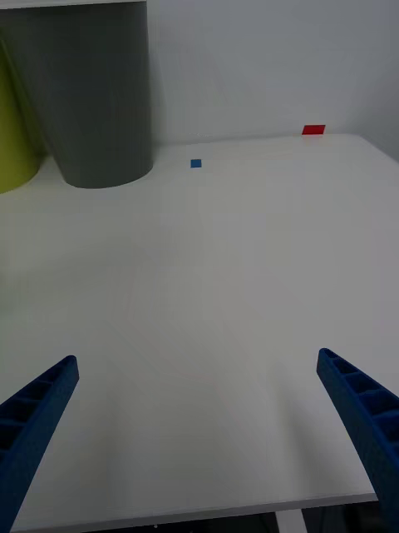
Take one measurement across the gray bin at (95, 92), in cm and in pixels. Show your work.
Actual size: about 16.9 cm
Opposite edges: (27, 97), (149, 92)
Size in pixels = sqrt((149 - 27)^2 + (97 - 92)^2) = 122 px
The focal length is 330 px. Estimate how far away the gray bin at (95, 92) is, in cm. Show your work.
Depth = focal length * actual size / size in pixels = 330 * 16.9 / 122 = 45.7 cm
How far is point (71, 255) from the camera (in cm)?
37.7
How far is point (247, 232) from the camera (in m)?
0.396
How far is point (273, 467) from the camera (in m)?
0.195
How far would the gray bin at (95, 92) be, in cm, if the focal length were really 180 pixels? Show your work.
Depth = focal length * actual size / size in pixels = 180 * 16.9 / 122 = 24.9 cm
